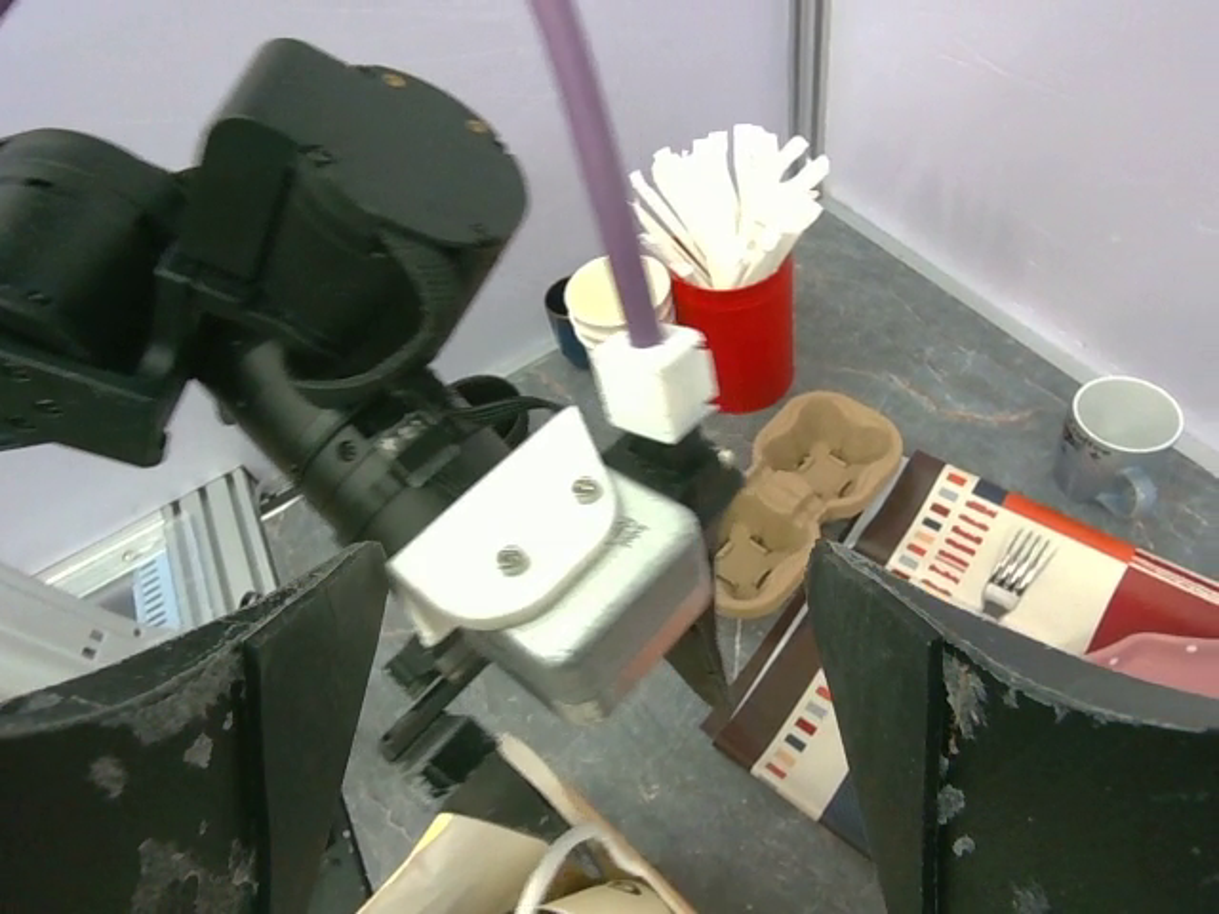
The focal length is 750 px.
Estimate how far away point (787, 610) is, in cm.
57.9
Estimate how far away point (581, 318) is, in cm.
61.7
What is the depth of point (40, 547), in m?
0.734
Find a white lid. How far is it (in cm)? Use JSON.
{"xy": [591, 296], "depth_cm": 63.5}
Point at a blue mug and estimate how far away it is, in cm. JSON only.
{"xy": [1124, 423], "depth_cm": 55.0}
